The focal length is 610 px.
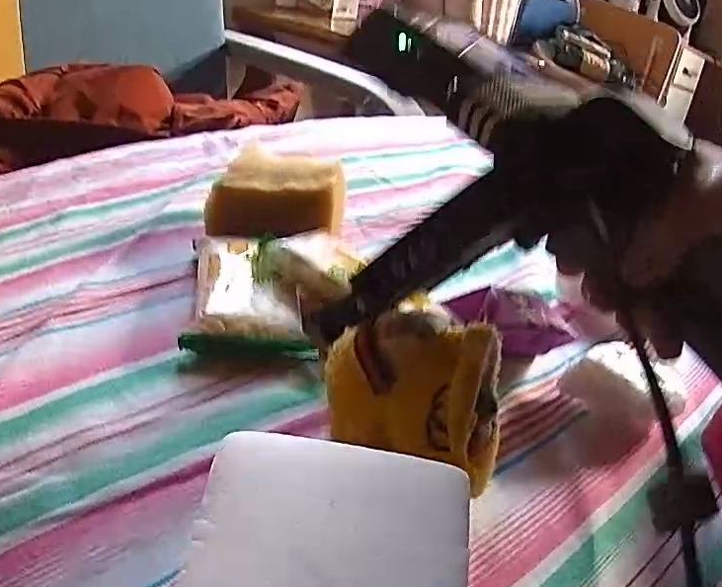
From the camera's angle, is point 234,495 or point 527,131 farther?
point 527,131

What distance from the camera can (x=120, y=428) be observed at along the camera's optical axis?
0.733 ft

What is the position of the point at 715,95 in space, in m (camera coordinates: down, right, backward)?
(-1.006, 1.580, -2.339)

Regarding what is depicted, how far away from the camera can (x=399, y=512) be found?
0.386 feet

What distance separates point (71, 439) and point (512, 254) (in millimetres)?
318

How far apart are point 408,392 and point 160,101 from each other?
54.6cm

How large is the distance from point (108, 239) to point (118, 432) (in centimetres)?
17.0

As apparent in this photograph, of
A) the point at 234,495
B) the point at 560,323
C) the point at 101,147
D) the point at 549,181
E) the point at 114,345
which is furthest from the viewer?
the point at 101,147

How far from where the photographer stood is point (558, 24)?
1.975 meters

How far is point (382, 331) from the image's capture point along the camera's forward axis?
219mm

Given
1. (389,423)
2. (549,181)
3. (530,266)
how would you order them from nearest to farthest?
(549,181), (389,423), (530,266)

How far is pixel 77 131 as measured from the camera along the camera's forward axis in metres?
0.531

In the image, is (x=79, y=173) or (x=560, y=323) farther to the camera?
(x=79, y=173)

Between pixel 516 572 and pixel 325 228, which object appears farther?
pixel 325 228

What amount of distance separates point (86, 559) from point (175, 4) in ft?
3.400

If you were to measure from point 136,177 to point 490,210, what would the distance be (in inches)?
12.82

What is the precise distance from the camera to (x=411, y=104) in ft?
2.829

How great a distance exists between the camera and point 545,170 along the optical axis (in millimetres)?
189

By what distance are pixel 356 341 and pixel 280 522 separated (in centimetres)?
11.4

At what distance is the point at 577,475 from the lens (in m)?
0.246

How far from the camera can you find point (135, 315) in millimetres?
291

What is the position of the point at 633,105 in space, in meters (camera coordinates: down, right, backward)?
(-0.064, 0.085, -0.174)

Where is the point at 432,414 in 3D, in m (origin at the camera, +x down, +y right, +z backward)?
(0.041, 0.025, -0.208)
